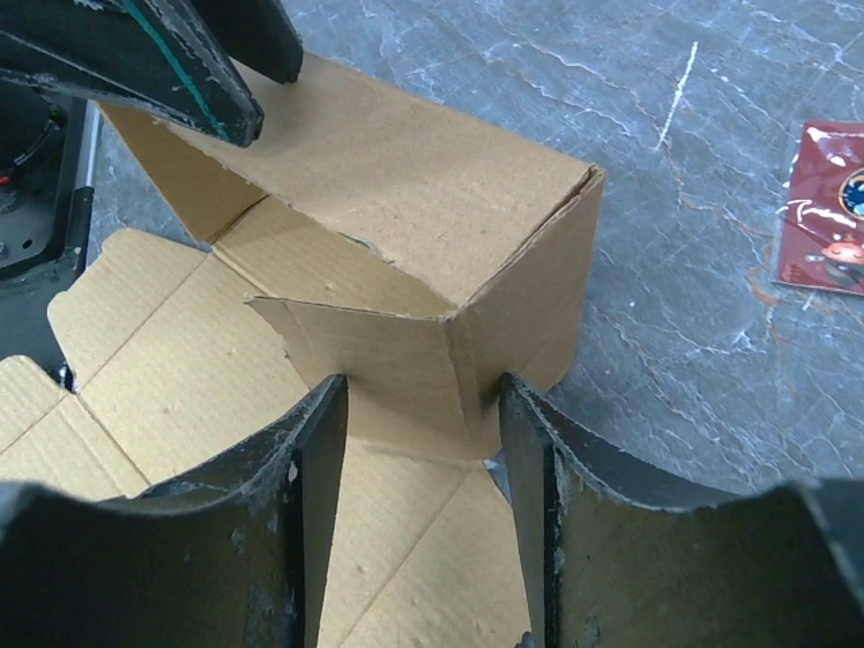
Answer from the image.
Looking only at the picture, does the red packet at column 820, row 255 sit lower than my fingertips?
No
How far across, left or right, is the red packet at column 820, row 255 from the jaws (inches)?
5.7 in to the right
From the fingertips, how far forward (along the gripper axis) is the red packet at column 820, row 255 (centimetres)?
About 5.6 cm
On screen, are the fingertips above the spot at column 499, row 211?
No
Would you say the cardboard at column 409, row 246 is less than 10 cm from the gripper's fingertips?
Yes
